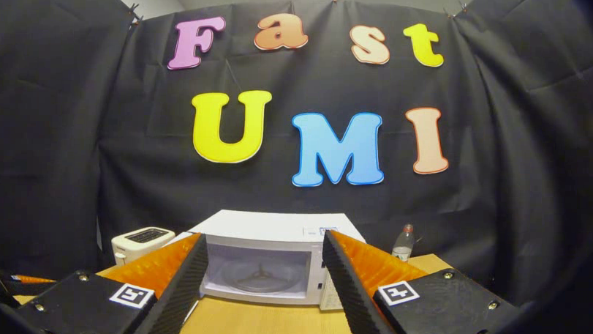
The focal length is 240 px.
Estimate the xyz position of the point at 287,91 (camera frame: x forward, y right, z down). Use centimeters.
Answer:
(87.0, -2.9, -33.3)

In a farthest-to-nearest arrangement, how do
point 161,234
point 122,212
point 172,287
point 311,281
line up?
point 122,212 → point 161,234 → point 311,281 → point 172,287

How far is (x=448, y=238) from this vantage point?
82.0 centimetres

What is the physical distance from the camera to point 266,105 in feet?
2.854

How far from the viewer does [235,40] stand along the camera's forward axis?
88.1cm

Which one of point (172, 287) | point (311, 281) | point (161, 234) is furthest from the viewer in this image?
point (161, 234)

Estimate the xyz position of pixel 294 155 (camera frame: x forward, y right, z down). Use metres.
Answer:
(0.867, -0.008, -0.047)

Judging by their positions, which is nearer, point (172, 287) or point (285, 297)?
point (172, 287)

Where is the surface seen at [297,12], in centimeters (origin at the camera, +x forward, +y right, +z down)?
(88.0, 3.4, -80.6)

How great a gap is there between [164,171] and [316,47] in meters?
0.863

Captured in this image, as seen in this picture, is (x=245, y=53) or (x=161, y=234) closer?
(x=161, y=234)

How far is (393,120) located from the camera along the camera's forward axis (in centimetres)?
87.0

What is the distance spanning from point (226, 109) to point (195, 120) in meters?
0.137

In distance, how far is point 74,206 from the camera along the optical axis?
2.261 ft

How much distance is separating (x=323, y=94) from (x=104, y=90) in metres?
1.026

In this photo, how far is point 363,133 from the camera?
0.871 m

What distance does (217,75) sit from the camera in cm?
87.6

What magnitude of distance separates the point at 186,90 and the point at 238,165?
432 millimetres

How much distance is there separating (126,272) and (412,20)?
137.9 cm

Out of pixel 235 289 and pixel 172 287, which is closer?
pixel 172 287

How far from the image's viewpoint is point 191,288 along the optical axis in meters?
0.106

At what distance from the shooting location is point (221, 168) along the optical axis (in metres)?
0.860

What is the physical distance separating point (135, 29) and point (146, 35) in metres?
0.121
